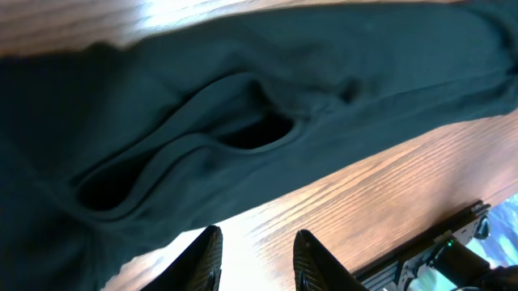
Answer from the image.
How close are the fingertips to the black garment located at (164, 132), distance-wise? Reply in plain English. The distance separating the black garment from the fingertips is 12.1 centimeters.
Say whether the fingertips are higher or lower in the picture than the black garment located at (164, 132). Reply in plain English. In the picture, the fingertips appear lower than the black garment located at (164, 132).
